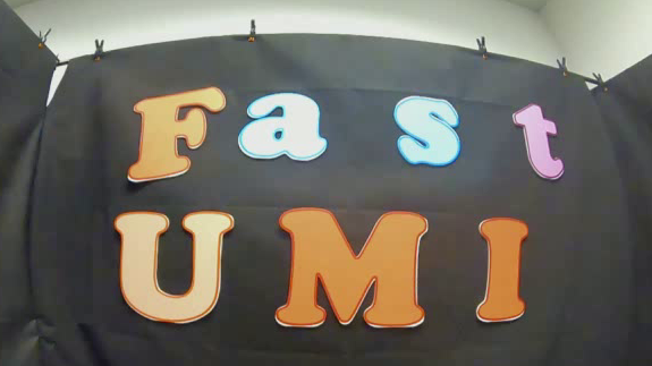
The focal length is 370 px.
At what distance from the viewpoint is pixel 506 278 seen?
0.882 meters

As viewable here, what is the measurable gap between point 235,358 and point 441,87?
3.461 feet

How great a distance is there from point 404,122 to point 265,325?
2.356ft

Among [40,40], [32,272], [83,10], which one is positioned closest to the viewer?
[32,272]

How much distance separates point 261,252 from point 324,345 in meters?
0.303

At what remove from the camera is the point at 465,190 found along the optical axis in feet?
3.124

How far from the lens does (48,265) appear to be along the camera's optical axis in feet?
2.523

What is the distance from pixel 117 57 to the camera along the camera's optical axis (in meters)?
1.055

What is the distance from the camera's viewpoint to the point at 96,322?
772mm

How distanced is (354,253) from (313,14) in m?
0.944

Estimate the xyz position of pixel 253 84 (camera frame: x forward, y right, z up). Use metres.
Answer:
(1.028, -0.202, 0.338)

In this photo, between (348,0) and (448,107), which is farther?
(348,0)

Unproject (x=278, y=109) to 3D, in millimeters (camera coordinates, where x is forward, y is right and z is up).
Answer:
(1011, -129, 241)

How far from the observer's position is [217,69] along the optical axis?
104.7 centimetres

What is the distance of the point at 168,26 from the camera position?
44.43 inches

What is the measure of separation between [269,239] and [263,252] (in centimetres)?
3.8

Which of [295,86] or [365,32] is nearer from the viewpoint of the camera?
[295,86]

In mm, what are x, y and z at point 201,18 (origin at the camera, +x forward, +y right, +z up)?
(1146, -414, 703)

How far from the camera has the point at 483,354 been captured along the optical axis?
0.812m

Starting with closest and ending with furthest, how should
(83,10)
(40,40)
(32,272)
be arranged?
(32,272) → (40,40) → (83,10)

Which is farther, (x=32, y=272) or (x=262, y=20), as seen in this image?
(x=262, y=20)

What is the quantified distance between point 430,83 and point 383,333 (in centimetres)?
83.4

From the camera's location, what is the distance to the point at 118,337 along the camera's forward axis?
2.475 feet
